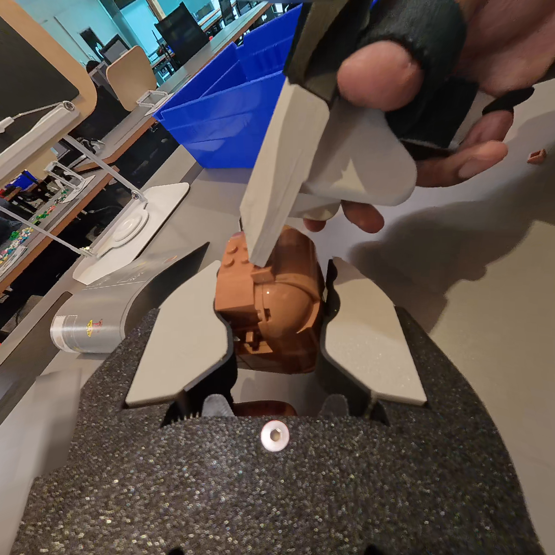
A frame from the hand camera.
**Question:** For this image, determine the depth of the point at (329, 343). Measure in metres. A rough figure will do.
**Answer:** 0.08 metres

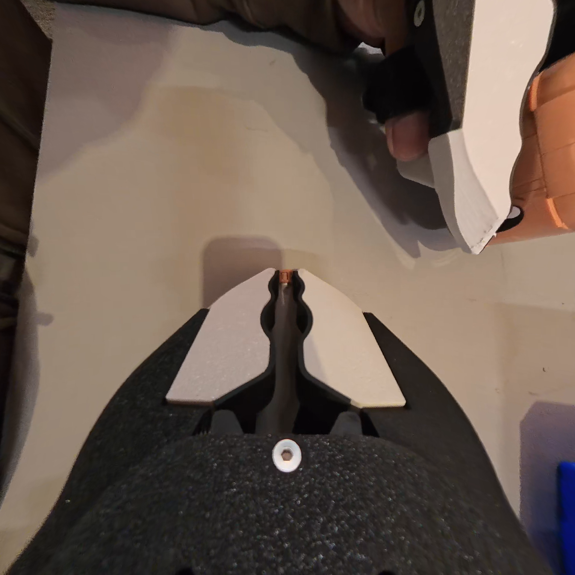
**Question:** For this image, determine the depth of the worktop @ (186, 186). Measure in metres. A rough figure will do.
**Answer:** 0.15 metres

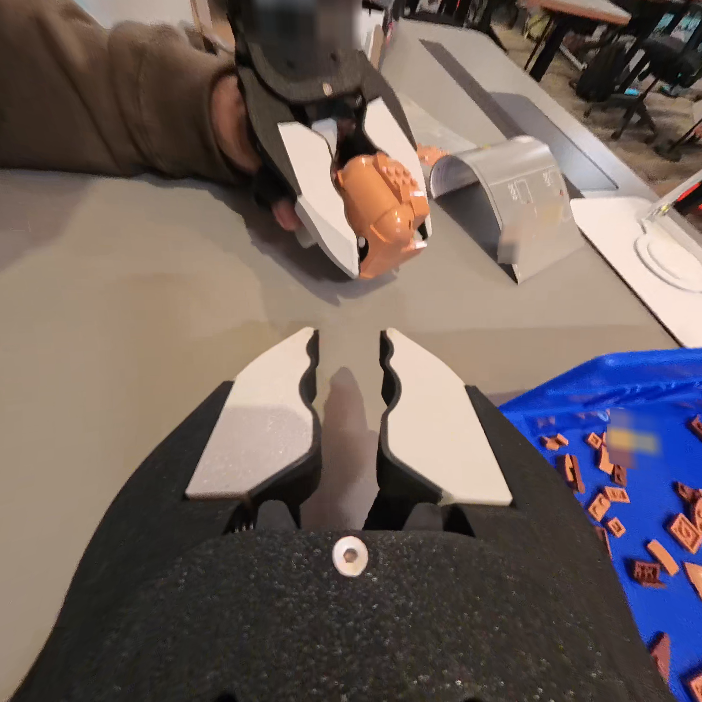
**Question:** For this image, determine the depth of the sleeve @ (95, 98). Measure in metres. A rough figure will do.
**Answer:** 0.21 metres

